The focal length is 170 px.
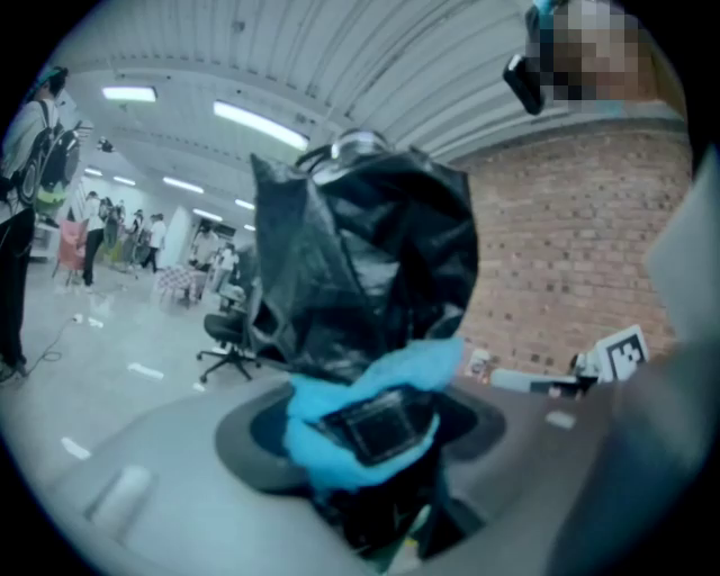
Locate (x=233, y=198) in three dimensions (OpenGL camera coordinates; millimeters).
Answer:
(-3090, 2144, -3232)

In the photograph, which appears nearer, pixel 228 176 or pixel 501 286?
pixel 501 286

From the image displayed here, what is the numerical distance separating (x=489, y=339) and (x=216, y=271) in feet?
17.136

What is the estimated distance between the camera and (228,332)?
1.108 m

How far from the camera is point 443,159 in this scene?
1279 mm

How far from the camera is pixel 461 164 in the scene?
1156mm

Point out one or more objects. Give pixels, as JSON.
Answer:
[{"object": "umbrella", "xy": [360, 252]}]

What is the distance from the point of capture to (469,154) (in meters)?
1.097

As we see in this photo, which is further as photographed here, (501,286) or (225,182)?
(225,182)

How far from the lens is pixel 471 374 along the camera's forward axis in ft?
2.322

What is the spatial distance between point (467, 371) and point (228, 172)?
170.80 inches

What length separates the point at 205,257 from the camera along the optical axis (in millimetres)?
2342

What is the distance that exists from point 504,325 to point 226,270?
5225mm

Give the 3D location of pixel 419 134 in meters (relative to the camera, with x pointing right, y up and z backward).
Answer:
(0.480, 1.292, -1.100)

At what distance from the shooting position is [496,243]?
0.843 m

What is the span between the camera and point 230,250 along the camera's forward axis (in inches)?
145.77

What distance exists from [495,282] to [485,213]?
0.491 m
